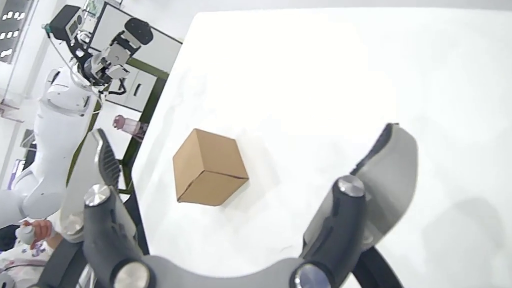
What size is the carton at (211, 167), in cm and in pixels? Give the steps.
Actual span ≈ 12.3 cm
Edge pixels: (172, 163), (246, 172)
Span in the image = sqrt((246 - 172)^2 + (172 - 163)^2) = 75 px
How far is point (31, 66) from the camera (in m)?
5.683
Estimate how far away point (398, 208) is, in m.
0.079
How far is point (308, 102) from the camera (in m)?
0.310
